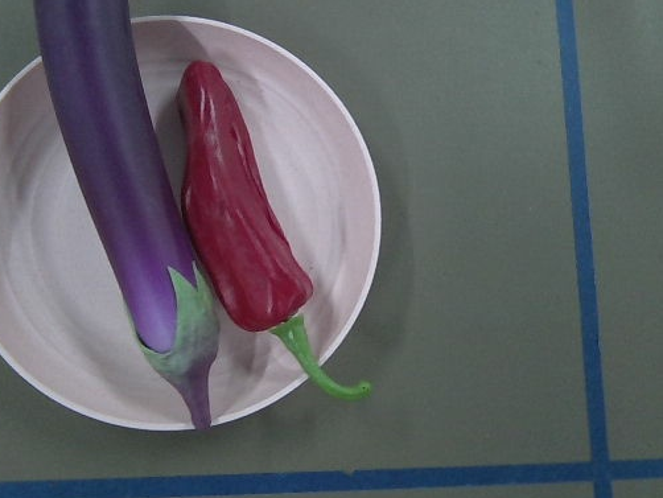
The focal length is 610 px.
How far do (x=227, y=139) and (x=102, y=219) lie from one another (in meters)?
0.069

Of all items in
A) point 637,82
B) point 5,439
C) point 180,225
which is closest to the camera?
point 180,225

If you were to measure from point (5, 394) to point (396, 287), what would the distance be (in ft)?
0.665

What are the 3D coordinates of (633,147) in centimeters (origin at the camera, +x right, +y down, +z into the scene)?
(17.1, -5.8, 35.6)

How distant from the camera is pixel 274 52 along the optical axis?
302 millimetres

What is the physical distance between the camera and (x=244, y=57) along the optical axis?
12.26 inches

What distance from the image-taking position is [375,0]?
343 mm

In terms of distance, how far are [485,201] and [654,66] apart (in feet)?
0.439

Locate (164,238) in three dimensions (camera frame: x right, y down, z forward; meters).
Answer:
(-0.073, -0.005, 0.263)

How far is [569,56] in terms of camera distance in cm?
35.7

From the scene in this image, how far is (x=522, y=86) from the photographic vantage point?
35.0 cm

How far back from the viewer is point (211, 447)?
1.000 feet

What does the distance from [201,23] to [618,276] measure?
260 mm

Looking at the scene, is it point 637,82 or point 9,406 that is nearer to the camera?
point 9,406

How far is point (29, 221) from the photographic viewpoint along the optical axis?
29.6 centimetres

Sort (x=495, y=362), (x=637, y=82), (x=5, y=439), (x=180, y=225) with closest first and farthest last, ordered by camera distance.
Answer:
(x=180, y=225)
(x=5, y=439)
(x=495, y=362)
(x=637, y=82)

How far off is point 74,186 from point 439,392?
215mm

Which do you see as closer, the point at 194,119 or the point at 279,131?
the point at 194,119

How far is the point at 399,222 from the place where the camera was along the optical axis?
331 mm

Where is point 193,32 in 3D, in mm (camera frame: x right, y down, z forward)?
(-69, -109, 301)

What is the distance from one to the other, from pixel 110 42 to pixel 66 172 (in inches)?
3.12

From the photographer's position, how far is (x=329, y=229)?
317 mm

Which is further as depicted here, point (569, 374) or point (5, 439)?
point (569, 374)
